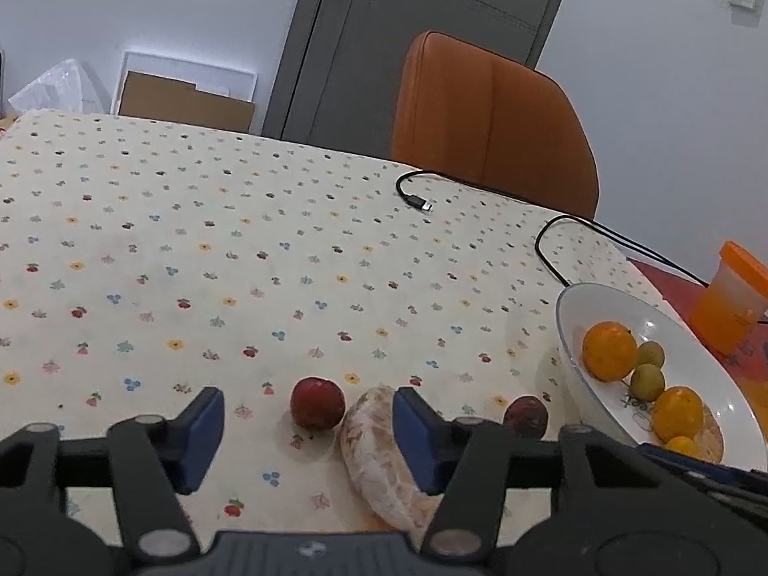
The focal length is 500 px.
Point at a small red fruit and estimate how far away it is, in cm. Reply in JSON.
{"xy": [316, 402], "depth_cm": 20.2}
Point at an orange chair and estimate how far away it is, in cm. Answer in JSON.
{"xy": [496, 121], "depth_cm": 70.2}
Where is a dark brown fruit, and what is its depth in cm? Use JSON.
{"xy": [529, 415], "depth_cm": 22.7}
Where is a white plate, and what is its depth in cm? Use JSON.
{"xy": [717, 368], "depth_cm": 29.7}
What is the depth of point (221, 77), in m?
1.515
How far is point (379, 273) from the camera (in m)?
0.333
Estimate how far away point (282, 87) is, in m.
1.567
